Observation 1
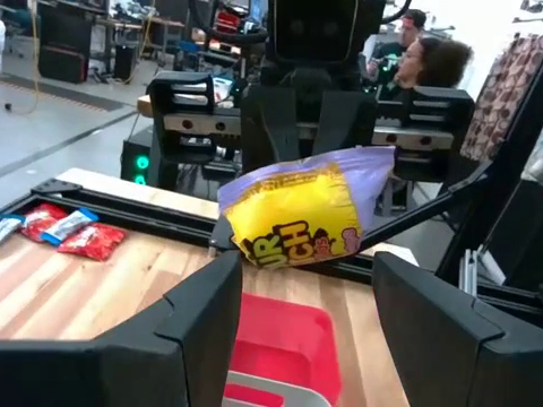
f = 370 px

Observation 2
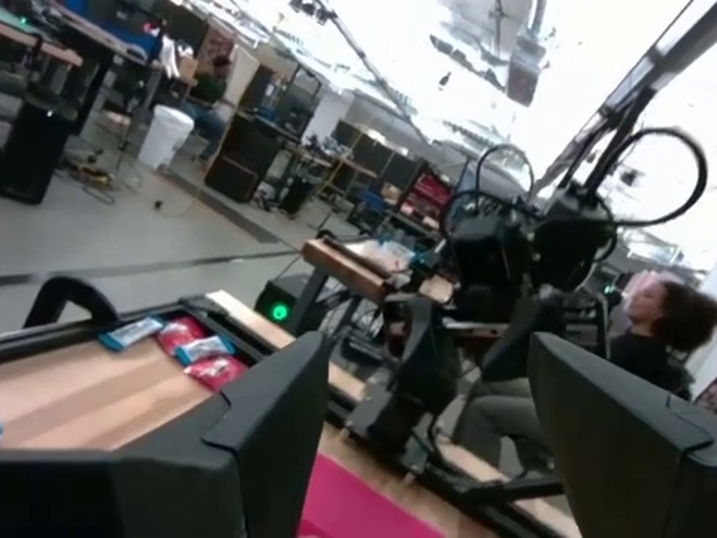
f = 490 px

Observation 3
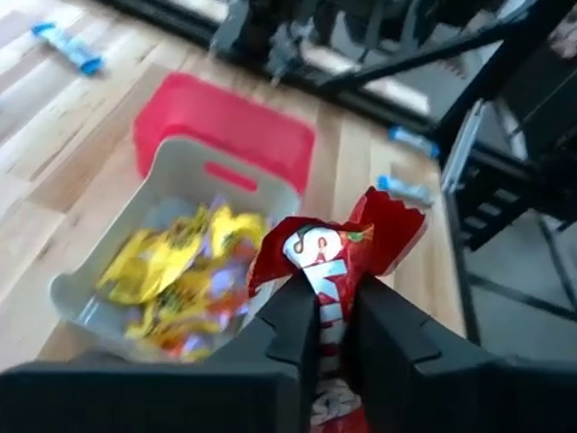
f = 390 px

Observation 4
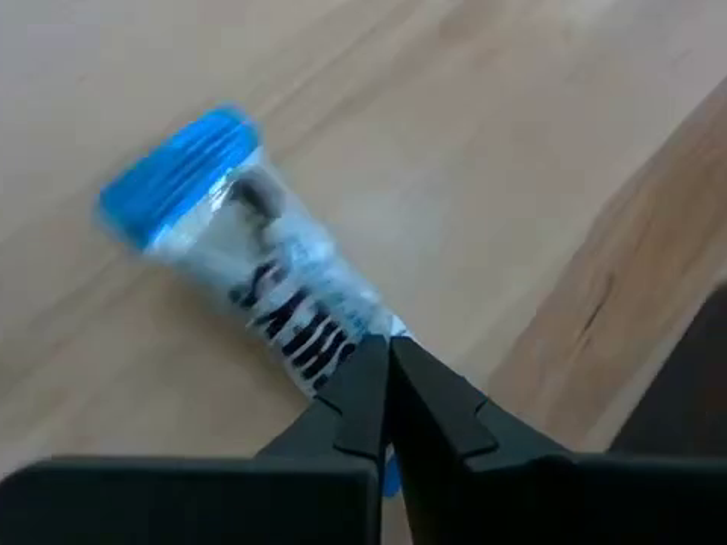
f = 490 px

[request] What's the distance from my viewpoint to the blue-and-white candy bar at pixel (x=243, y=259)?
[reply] 9.5cm
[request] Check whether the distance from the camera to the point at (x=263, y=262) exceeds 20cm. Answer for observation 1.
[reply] No
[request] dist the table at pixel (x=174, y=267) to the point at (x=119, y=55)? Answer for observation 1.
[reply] 545.0cm
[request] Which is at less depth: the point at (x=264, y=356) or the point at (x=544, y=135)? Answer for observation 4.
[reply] The point at (x=264, y=356)
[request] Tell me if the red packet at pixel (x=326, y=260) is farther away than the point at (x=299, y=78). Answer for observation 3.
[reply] No
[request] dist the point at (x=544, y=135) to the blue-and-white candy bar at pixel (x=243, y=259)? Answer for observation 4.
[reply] 9.0cm
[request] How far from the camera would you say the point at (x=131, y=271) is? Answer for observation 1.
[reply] 53.6cm
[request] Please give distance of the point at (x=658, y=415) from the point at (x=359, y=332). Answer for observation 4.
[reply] 9.3cm
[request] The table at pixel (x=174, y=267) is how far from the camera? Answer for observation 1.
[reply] 56.8cm
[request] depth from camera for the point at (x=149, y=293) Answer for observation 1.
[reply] 50.3cm
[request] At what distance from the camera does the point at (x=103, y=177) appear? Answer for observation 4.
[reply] 9.8cm
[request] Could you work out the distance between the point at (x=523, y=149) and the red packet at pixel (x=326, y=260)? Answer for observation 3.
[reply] 304.1cm
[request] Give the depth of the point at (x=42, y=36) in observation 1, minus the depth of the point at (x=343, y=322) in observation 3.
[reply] 447.1cm
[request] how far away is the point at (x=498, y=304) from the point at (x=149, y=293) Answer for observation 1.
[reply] 60.0cm
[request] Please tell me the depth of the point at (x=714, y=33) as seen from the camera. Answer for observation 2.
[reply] 194.2cm
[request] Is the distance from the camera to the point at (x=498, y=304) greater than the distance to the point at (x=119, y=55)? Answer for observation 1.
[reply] No
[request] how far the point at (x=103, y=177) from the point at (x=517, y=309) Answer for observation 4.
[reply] 10.3cm
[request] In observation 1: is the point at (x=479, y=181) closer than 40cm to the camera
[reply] No
